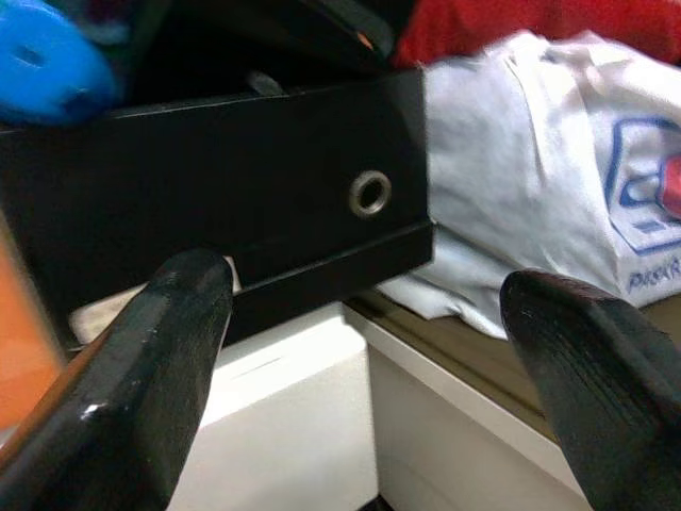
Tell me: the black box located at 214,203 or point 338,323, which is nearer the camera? the black box located at 214,203
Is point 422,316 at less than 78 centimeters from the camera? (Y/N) Y
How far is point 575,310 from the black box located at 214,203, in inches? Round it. 7 inches
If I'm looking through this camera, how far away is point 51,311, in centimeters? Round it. 19 centimeters
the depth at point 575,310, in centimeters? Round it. 7 centimeters
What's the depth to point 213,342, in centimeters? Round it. 9 centimeters
